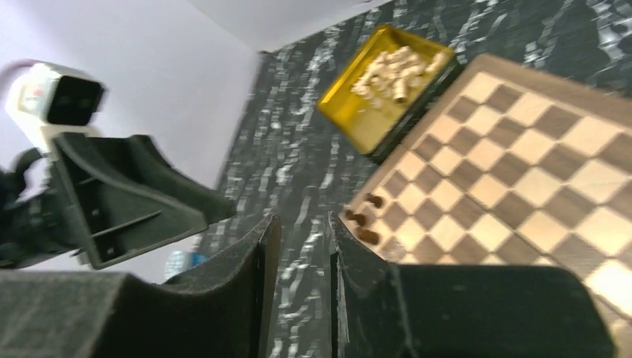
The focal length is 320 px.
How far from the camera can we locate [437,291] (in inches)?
1.27

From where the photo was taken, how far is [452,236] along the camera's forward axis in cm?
33.3

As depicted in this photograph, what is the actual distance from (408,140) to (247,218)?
370 millimetres

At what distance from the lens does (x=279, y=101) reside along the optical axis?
734 millimetres

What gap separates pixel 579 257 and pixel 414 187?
0.553 ft

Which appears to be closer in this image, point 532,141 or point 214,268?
point 214,268

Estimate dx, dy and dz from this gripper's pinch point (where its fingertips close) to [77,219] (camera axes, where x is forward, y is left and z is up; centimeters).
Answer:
(7.6, 16.1, -0.9)

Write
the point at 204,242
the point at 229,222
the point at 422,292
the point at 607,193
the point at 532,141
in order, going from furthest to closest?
the point at 204,242 > the point at 229,222 > the point at 532,141 > the point at 607,193 > the point at 422,292

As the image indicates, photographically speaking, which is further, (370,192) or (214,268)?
(370,192)

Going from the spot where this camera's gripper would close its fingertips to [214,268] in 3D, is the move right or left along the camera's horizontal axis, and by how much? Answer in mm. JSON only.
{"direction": "left", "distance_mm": 18}

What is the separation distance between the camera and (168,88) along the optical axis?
77.2cm

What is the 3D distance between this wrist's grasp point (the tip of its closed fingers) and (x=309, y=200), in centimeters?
39.5

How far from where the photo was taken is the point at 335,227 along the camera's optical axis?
0.12 metres

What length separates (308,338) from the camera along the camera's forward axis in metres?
0.44

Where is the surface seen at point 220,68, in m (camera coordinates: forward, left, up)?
(0.861, 0.258, 0.305)

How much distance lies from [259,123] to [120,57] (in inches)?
13.04

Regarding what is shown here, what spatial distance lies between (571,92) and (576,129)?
1.63 inches

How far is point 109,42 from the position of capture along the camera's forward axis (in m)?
0.69

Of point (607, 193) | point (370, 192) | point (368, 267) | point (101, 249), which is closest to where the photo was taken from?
point (368, 267)

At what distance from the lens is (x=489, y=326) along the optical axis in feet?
0.10

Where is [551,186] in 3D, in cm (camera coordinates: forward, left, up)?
(28.8, -21.2, -0.4)

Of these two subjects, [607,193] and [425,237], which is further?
[425,237]

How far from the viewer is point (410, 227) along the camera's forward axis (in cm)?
36.9

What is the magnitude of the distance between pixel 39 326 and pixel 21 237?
0.31 meters

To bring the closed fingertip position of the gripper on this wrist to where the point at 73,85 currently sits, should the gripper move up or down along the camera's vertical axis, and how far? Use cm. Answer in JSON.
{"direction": "up", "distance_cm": 9.3}

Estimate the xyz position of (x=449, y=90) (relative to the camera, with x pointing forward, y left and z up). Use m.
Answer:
(0.401, -0.165, 0.114)
